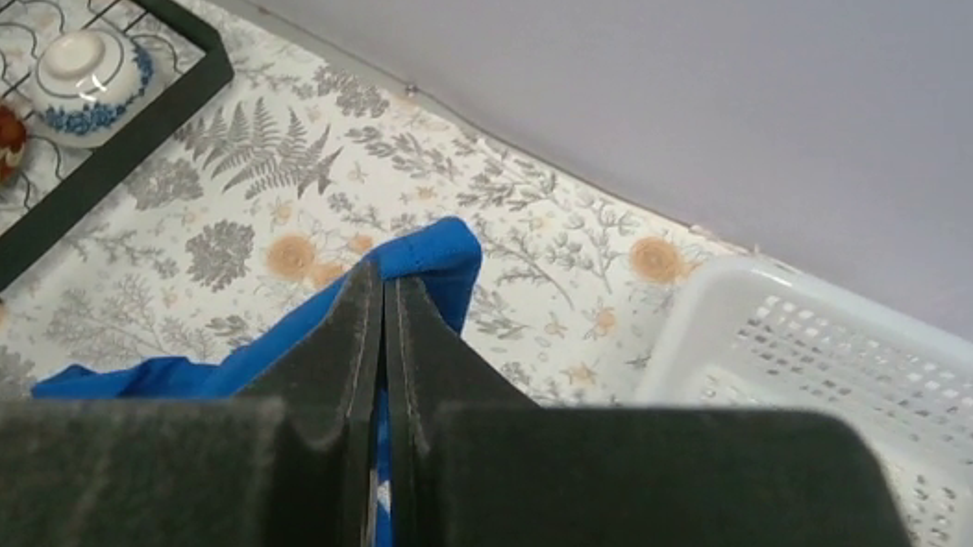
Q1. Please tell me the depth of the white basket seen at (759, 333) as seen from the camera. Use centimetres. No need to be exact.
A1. Depth: 49 cm.

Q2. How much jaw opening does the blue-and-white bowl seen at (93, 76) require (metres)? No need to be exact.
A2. About 0.10 m.

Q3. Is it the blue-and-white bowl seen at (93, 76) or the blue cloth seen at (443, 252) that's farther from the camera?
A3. The blue-and-white bowl, by depth.

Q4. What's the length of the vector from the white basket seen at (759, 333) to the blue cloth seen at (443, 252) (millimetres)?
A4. Somewhere around 436 mm.

